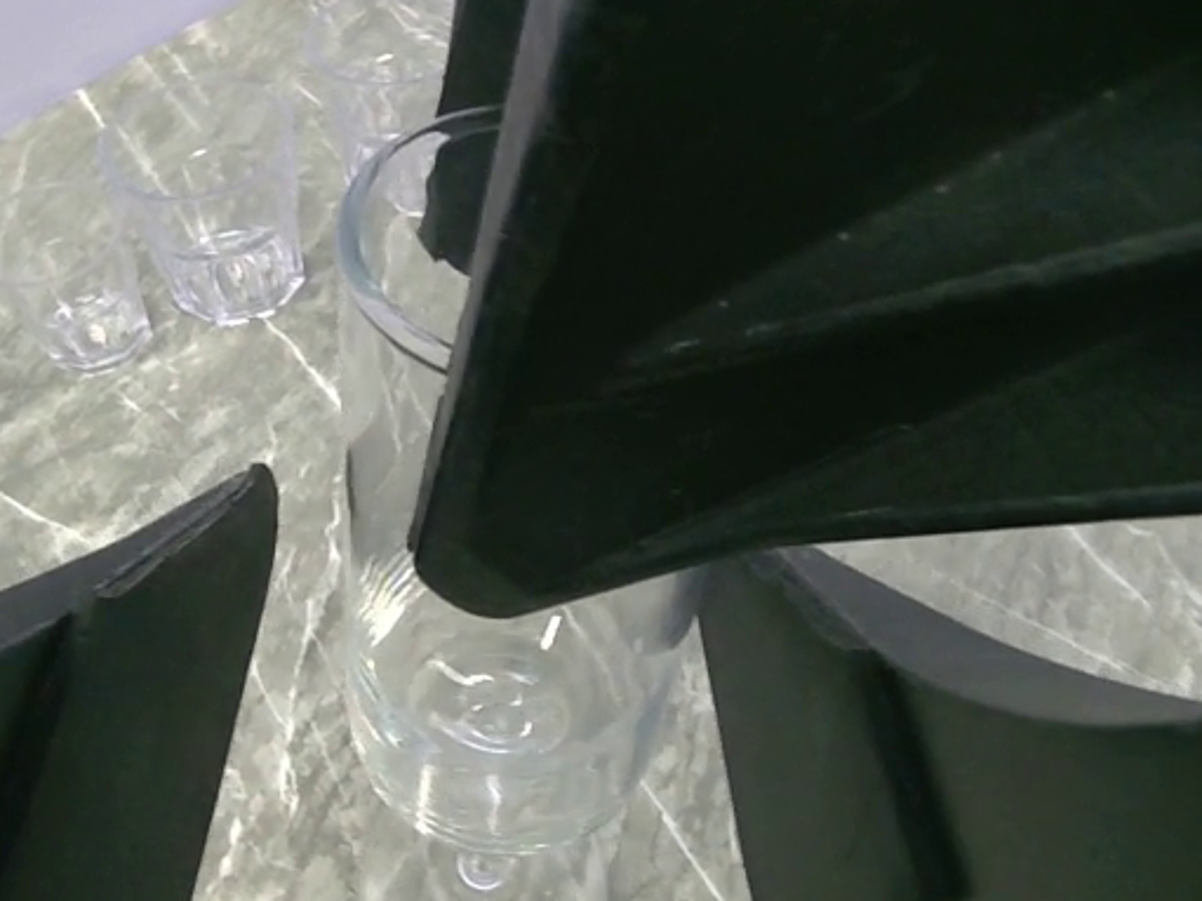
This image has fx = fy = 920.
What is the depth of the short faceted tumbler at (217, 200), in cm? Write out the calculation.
Real size ≈ 9.4 cm
Endpoints: (122, 208), (296, 194)
Size in the image = sqrt((296 - 122)^2 + (208 - 194)^2) = 175 px
Distance = focal length * real size / size in the image = 920 * 9.4 / 175 = 49.4 cm
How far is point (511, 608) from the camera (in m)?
0.089
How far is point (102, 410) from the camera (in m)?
0.421
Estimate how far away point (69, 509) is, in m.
0.390
